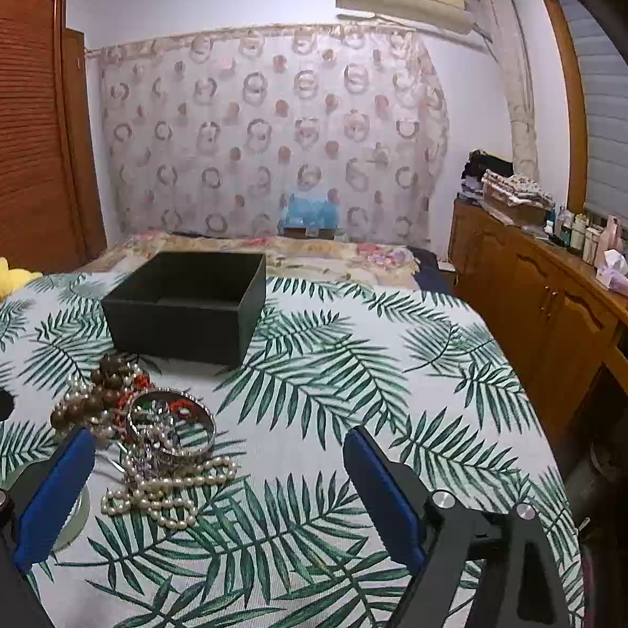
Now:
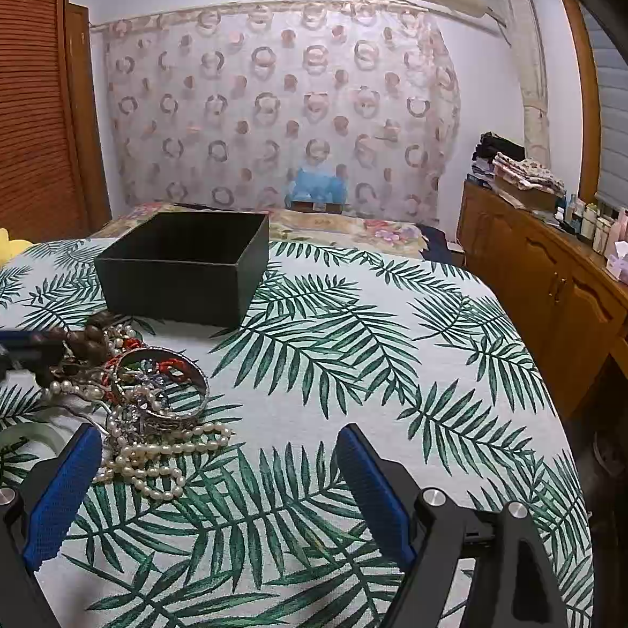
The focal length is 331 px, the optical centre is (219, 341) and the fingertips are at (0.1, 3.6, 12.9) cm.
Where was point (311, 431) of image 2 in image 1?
[310, 462]
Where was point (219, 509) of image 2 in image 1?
[229, 535]
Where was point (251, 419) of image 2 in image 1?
[255, 453]
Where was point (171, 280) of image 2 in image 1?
[177, 323]
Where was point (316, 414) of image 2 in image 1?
[314, 446]
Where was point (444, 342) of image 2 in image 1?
[433, 372]
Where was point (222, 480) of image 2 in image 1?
[231, 509]
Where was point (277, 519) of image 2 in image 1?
[282, 542]
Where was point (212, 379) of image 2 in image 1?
[218, 416]
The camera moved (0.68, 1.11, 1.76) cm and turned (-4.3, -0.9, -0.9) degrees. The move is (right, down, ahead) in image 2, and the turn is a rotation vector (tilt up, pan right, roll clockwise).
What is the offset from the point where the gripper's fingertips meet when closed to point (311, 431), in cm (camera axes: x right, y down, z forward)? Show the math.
Same point in image 1: (310, 462)
Lens distortion: small
Corrected for the turn = (310, 462) rotated by (4.3, 0.9, 0.9) degrees = (312, 436)
Parallax in y = 436 − 431 = 5 px, too small to triangulate
Estimated depth ≈ 18.3 cm
Right of the camera ≈ 5.4 cm
Down from the camera ≈ 5.3 cm
Offset = (right, down, depth) − fingertips = (5.4, 5.3, 18.3) − (0.1, 3.6, 12.9) = (5.3, 1.7, 5.4) cm
Would the fingertips close on that exact spot? no
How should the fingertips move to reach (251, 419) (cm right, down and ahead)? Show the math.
Same point in image 1: (255, 453)
Lens distortion: small
Corrected for the turn = (255, 453) rotated by (4.3, 0.9, 0.9) degrees = (258, 427)
Parallax in y = 427 − 419 = 8 px, too small to triangulate
Estimated depth ≈ 19.4 cm
Right of the camera = (x − centre x) × depth ÷ focal length = (251 − 219) × 19.4 ÷ 331 = 1.9 cm
Down from the camera = (y − centre y) × depth ÷ focal length = (419 − 341) × 19.4 ÷ 331 = 4.6 cm
Offset = (right, down, depth) − fingertips = (1.9, 4.6, 19.4) − (0.1, 3.6, 12.9) = (1.8, 1.0, 6.5) cm
Would the fingertips close on that exact spot? no
